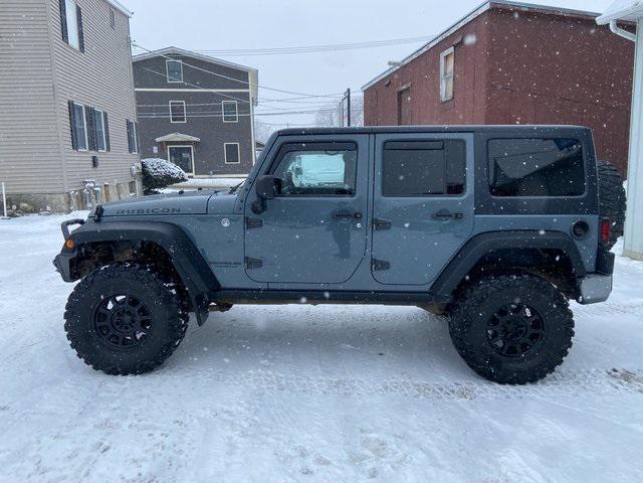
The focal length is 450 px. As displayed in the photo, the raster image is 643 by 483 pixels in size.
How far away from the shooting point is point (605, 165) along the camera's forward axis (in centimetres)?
393

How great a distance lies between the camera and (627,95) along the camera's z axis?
43.0ft

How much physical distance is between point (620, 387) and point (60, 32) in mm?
15437

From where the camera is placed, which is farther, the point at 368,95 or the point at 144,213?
the point at 368,95

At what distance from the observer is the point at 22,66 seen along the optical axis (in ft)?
40.4

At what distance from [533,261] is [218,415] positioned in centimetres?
249

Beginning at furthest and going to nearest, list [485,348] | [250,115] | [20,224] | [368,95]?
[250,115] → [368,95] → [20,224] → [485,348]

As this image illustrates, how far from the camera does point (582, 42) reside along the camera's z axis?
41.4ft

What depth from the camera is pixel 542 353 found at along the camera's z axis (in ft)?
10.5

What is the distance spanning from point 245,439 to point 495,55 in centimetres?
1276

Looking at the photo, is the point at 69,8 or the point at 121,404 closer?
the point at 121,404

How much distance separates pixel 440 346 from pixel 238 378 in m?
1.80

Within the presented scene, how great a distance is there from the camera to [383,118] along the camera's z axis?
21922mm

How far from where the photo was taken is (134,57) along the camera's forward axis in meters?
33.4

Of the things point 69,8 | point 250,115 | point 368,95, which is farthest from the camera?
point 250,115

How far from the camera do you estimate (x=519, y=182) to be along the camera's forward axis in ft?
10.7

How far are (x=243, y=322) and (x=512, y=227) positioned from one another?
270 cm

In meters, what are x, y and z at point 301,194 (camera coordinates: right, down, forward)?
(-0.15, -0.35, 3.36)

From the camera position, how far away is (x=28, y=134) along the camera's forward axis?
41.1 feet

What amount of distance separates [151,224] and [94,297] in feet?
2.21

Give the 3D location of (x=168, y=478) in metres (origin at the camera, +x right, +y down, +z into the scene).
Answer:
(-0.77, 1.19, 2.25)

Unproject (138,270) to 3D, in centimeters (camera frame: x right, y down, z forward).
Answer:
(-138, 22, 335)

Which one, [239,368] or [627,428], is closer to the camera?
[627,428]
